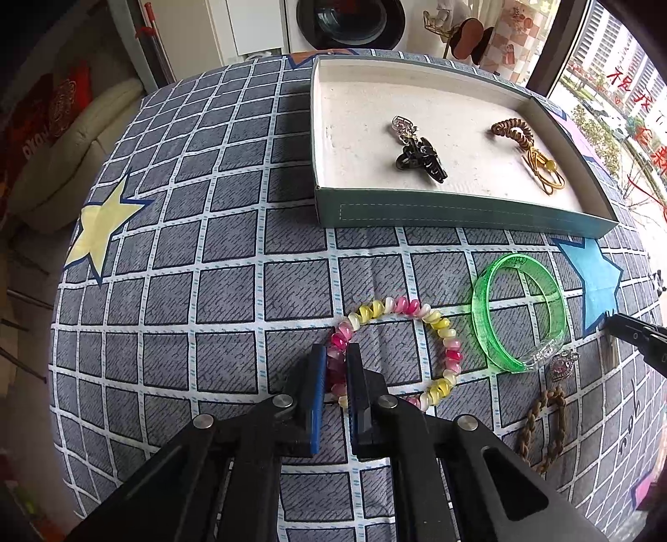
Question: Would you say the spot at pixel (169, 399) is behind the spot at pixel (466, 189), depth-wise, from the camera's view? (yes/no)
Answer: No

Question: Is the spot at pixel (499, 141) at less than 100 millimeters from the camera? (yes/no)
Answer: No

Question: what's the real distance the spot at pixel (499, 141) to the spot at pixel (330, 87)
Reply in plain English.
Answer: The actual distance between the spot at pixel (499, 141) and the spot at pixel (330, 87) is close to 182 millimeters.

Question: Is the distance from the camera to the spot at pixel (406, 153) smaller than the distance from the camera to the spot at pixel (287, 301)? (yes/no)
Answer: No

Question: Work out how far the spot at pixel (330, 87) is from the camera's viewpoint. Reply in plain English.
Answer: From the lens, the spot at pixel (330, 87) is about 214 millimeters away.

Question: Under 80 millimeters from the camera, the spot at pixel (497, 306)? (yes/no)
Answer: No

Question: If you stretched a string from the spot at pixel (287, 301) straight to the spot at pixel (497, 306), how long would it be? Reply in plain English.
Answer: Going straight from the spot at pixel (287, 301) to the spot at pixel (497, 306) covers 126 millimeters.

